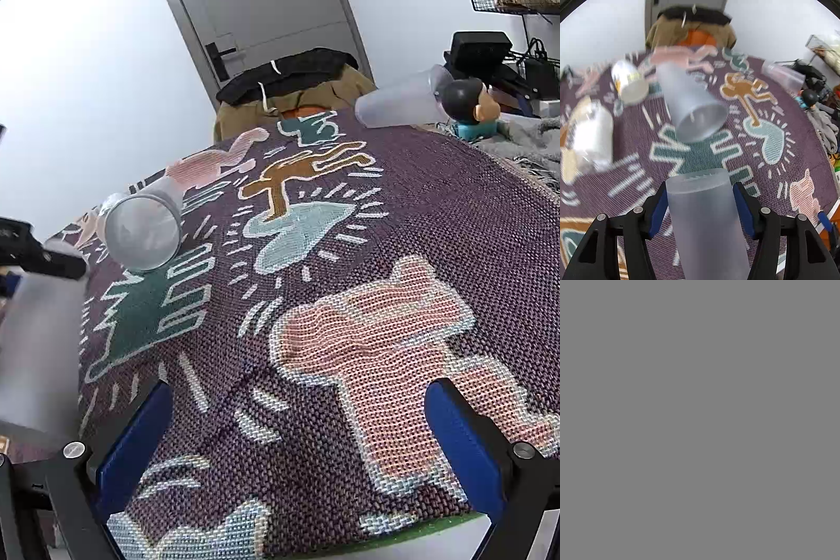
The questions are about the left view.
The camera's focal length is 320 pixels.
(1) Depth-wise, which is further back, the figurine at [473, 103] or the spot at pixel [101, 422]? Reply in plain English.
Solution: Ranking the figurine at [473, 103] and the spot at pixel [101, 422] by depth, the farther comes out as the figurine at [473, 103].
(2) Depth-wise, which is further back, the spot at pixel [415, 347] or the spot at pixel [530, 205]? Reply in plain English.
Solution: Ranking the spot at pixel [415, 347] and the spot at pixel [530, 205] by depth, the farther comes out as the spot at pixel [530, 205].
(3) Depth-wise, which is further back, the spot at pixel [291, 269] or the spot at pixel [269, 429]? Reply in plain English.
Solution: Ranking the spot at pixel [291, 269] and the spot at pixel [269, 429] by depth, the farther comes out as the spot at pixel [291, 269].
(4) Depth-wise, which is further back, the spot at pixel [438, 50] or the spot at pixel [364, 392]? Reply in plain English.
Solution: Ranking the spot at pixel [438, 50] and the spot at pixel [364, 392] by depth, the farther comes out as the spot at pixel [438, 50].
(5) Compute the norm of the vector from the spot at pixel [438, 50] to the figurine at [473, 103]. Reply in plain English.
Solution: A string stretched from the spot at pixel [438, 50] to the figurine at [473, 103] would measure 87.4 cm.
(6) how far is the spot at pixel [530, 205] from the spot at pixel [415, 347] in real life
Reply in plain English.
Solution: Taking depth into account, the spot at pixel [415, 347] and the spot at pixel [530, 205] are 15.9 cm apart.
